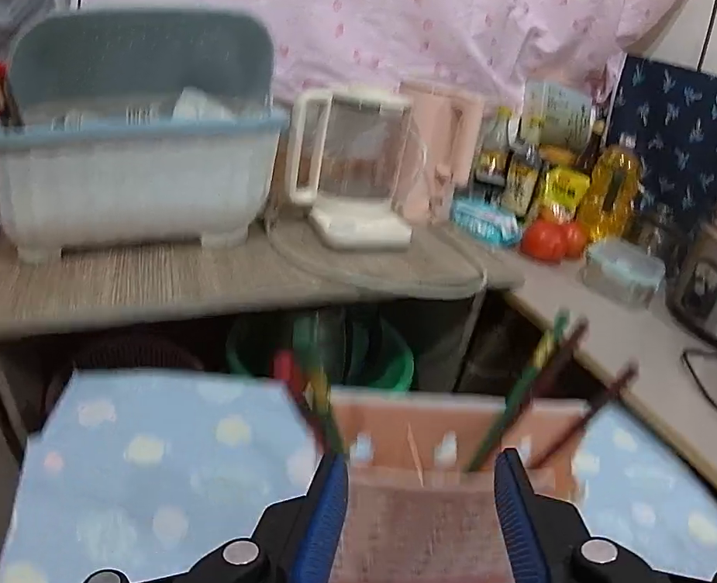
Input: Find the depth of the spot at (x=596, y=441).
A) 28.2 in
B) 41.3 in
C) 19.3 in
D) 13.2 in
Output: C
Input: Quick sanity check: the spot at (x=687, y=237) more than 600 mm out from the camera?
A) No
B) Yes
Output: B
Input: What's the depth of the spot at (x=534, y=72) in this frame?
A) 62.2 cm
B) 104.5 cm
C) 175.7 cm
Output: B
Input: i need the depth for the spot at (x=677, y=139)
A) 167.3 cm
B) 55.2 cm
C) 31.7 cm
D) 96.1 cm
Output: D
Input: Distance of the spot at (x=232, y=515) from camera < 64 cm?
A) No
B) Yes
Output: B
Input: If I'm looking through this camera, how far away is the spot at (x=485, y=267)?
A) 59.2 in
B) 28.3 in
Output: B
